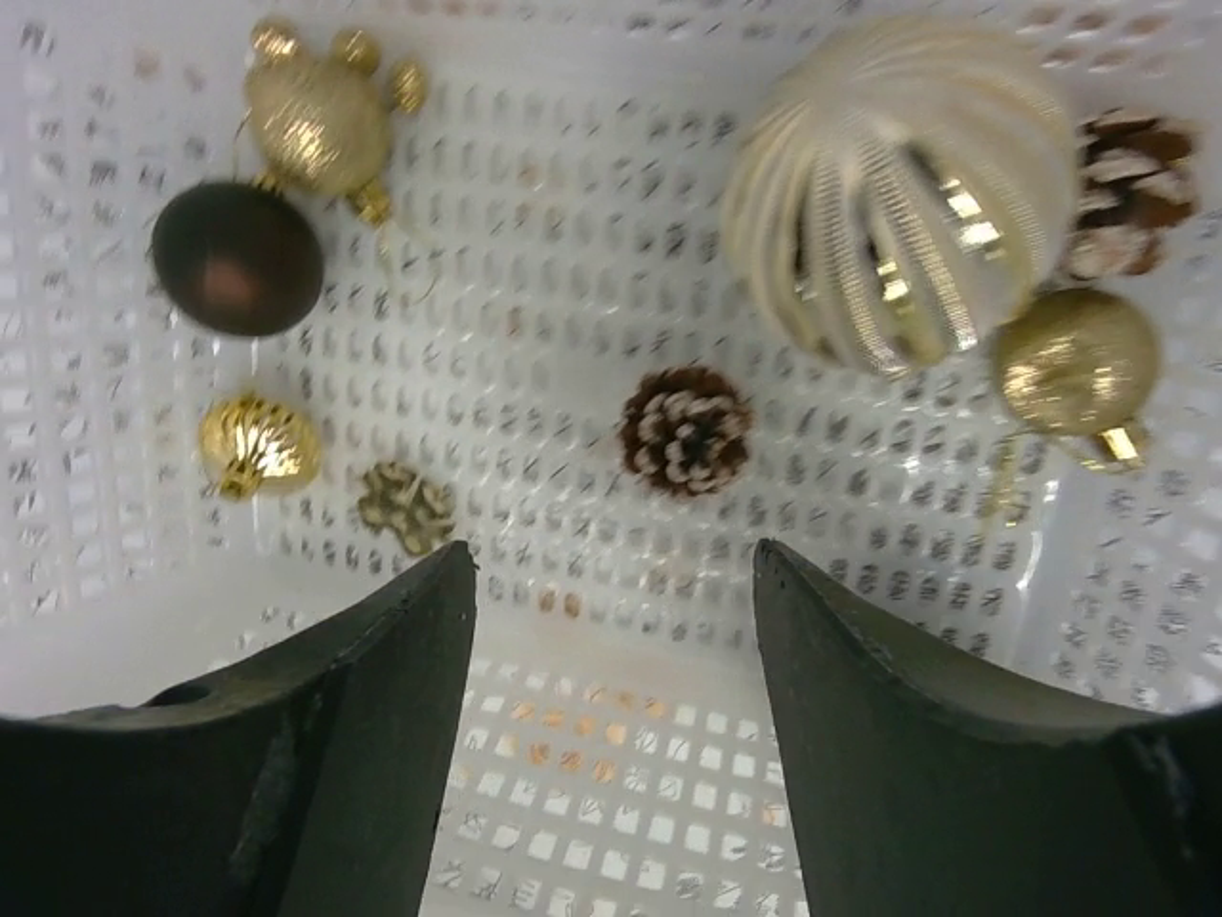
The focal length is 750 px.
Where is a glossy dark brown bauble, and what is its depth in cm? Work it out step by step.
Position in the image: (235, 249)
Edge pixels: (237, 182), (237, 335)
Span in the image = 335 − 182 = 153 px
True span ≈ 4.4 cm
Distance = focal length × true span / span in the image = 750 × 4.4 / 153 = 21.6 cm
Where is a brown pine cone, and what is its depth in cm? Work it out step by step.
Position in the image: (684, 425)
Edge pixels: (685, 367), (685, 497)
Span in the image = 497 − 367 = 130 px
True span ≈ 3.9 cm
Distance = focal length × true span / span in the image = 750 × 3.9 / 130 = 22.5 cm
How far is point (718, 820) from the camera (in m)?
0.212
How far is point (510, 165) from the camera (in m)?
0.228
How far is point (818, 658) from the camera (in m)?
0.101
